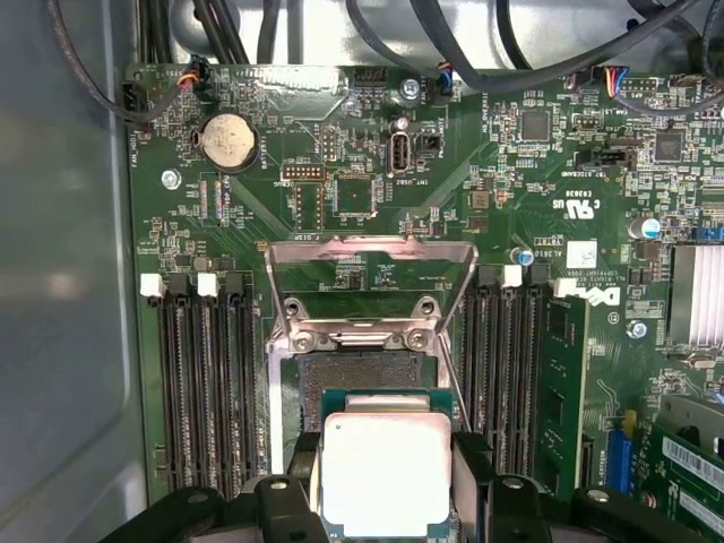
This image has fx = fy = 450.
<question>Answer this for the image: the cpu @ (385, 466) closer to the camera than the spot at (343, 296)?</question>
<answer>yes</answer>
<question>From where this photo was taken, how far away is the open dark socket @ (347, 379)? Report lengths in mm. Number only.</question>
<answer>186</answer>
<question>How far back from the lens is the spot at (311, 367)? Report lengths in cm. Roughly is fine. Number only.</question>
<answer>18</answer>
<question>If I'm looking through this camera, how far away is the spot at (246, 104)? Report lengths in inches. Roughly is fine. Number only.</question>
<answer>7</answer>
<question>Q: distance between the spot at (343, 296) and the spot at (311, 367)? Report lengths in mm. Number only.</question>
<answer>32</answer>
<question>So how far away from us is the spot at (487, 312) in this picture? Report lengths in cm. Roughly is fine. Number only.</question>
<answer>19</answer>
